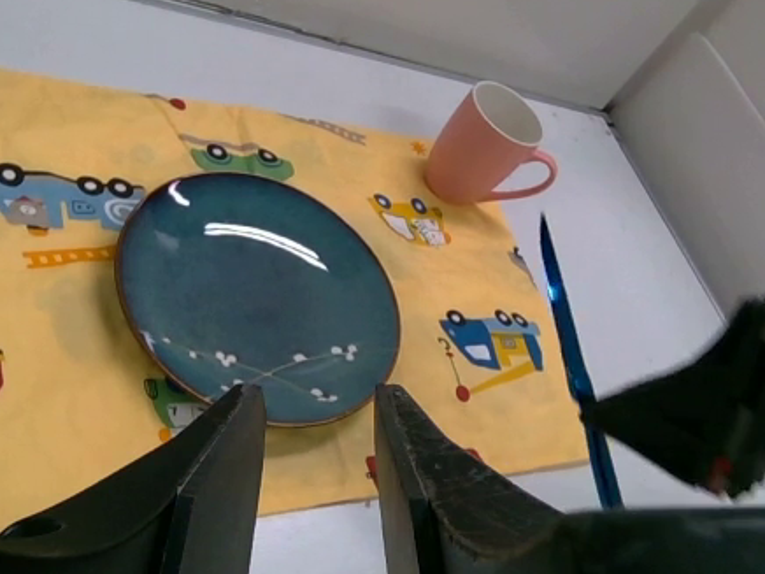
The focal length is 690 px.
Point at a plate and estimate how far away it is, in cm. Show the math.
Position in the image: (250, 285)
Edges: (118, 249), (398, 345)
Size in pixels = √((398 − 118)² + (345 − 249)²) = 296 px
Real size ≈ 21.1 cm
Distance = focal length × real size / size in pixels = 690 × 21.1 / 296 = 49.2 cm
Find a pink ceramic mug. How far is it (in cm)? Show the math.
Position in the image: (490, 136)
Edges: (466, 202), (530, 107)
Size in pixels = √((530 − 466)² + (202 − 107)²) = 115 px
Real size ≈ 10.6 cm
Distance = focal length × real size / size in pixels = 690 × 10.6 / 115 = 63.6 cm
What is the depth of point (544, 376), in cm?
61.4
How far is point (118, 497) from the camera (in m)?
0.08
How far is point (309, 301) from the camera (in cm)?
52.3
